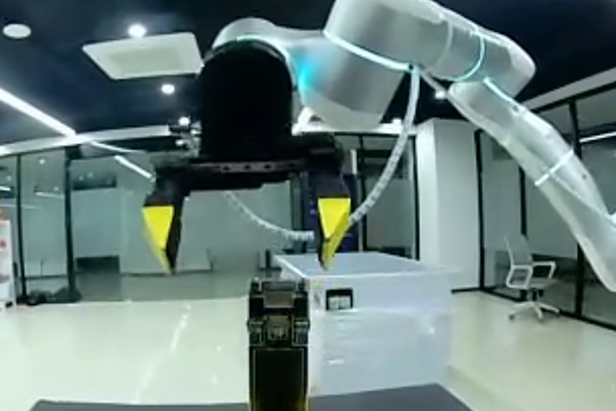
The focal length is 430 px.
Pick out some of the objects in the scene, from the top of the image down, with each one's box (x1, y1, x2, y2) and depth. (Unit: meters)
- white office chair: [505, 233, 559, 322]; 4.243 m
- white storage box: [276, 253, 452, 395]; 2.428 m

